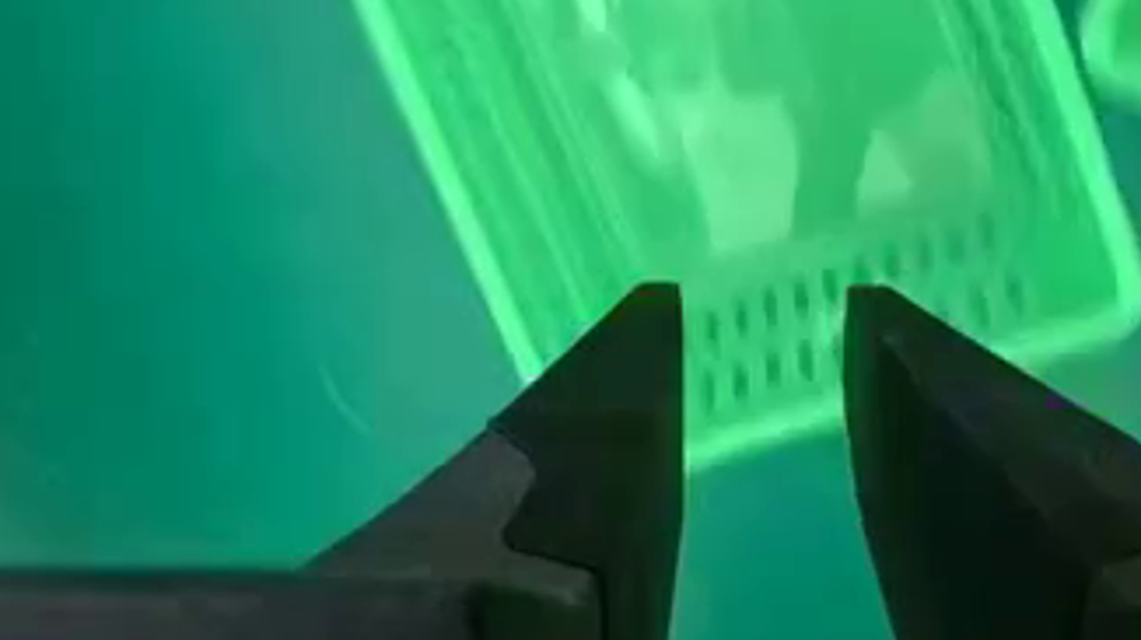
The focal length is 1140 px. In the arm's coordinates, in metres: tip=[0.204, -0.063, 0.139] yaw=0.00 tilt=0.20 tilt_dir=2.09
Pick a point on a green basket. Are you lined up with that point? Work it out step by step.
Green basket: pixel (708, 40)
Going straight down, the gripper lands at: (779, 121)
Offset right in the image ≈ -0.017 m
Offset up in the image ≈ 0.019 m
Image right, in the arm's axes = (cos(yaw), sin(yaw)) = (cos(0.00), sin(0.00)) = (1.000, 0.000)
Image up, in the arm's axes = (-sin(yaw), cos(yaw)) = (0.000, 1.000)
Move = offset right * image right + offset up * image up = -0.017 * (1.000, 0.000) + 0.019 * (0.000, 1.000) = (-0.017, 0.019) m
Goal = tip + move = (0.204, -0.063) + (-0.017, 0.019) = (0.187, -0.044) m
Distance to move = sqrt((-0.017)^2 + 0.019^2) = 0.025 m
Lined up (within 0.02 m)? 0.025 >= 0.02, so no
